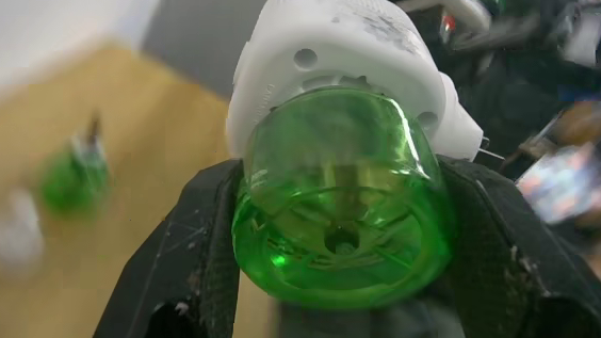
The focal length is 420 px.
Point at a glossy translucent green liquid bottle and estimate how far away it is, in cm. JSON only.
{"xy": [342, 225], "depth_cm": 7.7}
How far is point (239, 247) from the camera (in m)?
0.078
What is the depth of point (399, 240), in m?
0.080
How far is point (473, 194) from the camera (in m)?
0.074
